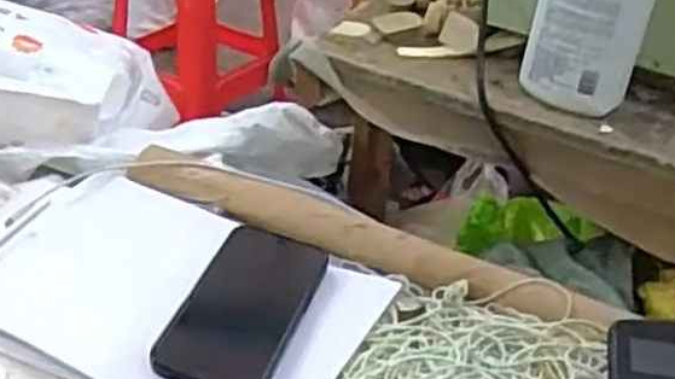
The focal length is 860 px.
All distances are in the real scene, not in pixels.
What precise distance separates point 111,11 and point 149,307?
2081mm

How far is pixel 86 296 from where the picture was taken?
0.808 meters

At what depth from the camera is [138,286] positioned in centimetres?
80.7

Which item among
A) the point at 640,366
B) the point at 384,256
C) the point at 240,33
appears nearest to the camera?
the point at 640,366

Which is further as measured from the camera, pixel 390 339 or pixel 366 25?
pixel 366 25

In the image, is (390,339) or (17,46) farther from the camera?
(17,46)

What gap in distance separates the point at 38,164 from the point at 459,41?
0.526m

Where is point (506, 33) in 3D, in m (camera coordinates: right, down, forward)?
(0.201, -0.189, 1.065)

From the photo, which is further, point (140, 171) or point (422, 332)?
point (140, 171)

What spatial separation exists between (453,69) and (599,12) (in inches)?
7.40

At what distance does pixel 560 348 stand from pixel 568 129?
1.499 feet

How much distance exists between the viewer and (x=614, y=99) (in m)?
0.985

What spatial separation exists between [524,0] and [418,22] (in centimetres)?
14.5

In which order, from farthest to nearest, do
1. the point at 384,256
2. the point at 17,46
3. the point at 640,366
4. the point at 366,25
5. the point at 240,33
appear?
the point at 240,33 > the point at 366,25 > the point at 17,46 > the point at 384,256 > the point at 640,366

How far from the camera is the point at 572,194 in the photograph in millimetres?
1024

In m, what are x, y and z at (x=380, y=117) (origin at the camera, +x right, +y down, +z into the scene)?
(0.052, -0.089, 1.074)

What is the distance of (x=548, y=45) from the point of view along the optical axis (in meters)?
0.969

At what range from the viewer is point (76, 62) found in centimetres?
99.8

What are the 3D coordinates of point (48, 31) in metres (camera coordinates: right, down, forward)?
(-0.362, -0.198, 1.039)

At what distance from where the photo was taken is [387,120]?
3.480ft

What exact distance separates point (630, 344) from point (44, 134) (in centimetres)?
76.6

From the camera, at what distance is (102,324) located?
0.810 m

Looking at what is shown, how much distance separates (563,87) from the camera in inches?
38.84
